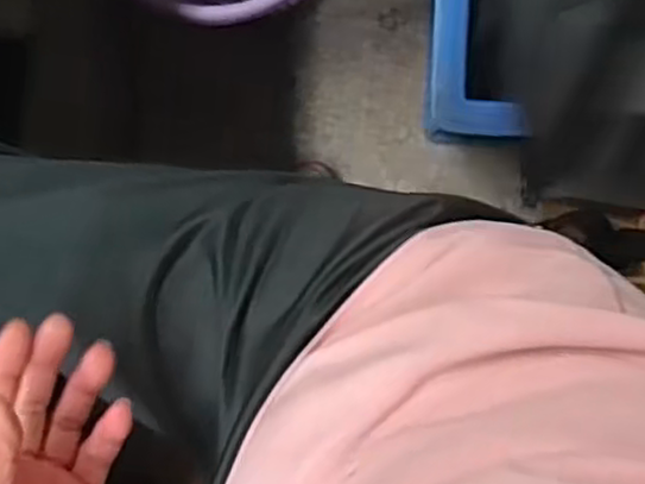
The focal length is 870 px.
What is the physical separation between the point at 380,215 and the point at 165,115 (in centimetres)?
65.4

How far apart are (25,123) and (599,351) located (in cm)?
74.0

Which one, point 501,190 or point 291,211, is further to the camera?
point 501,190

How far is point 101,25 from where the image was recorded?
3.089 feet

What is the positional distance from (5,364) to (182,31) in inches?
27.66

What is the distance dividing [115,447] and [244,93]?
2.357 ft

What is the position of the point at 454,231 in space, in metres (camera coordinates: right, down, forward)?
(0.070, -0.006, 0.462)

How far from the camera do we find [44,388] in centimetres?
44.3

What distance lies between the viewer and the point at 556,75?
44.2 centimetres

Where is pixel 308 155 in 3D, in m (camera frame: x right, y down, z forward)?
(-0.019, -0.113, 1.118)

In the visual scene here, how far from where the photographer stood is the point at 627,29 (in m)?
0.42

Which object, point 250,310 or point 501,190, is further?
point 501,190

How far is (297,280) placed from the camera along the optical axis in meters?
0.47

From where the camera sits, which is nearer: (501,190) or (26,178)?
(26,178)

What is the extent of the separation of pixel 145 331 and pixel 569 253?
0.23 metres

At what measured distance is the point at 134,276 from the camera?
47.7 cm

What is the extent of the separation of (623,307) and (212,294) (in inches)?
8.33

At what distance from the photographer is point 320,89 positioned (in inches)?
43.81

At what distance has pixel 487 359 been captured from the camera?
0.38 metres

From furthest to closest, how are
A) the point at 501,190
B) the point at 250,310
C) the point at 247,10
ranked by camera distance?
the point at 501,190 > the point at 247,10 > the point at 250,310

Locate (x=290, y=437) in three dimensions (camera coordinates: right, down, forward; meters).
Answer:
(-0.015, 0.087, 0.401)

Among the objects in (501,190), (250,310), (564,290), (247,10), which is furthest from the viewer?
(501,190)

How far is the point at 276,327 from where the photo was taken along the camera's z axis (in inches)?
18.22
